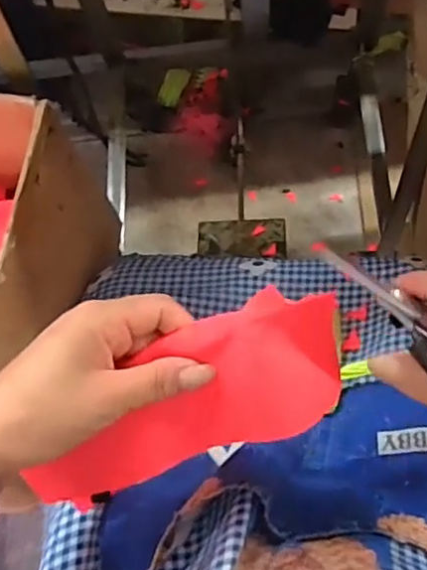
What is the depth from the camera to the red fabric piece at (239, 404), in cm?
35.3
